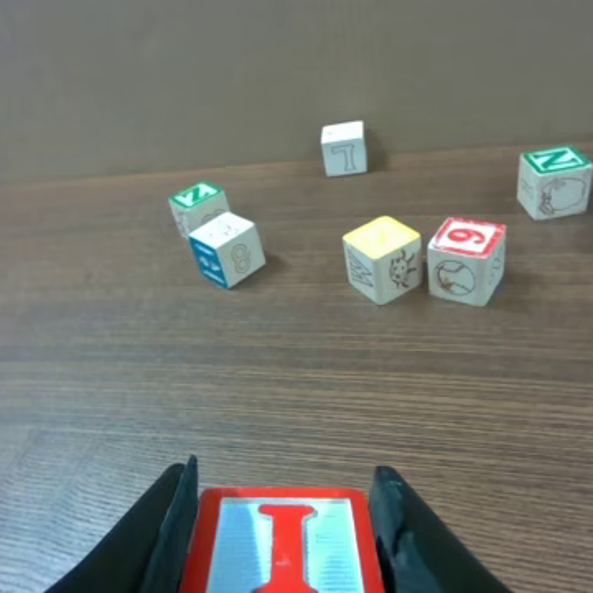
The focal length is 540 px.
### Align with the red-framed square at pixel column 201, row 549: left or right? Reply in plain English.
Looks like left.

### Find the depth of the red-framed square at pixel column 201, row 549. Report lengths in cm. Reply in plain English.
It's about 8 cm away.

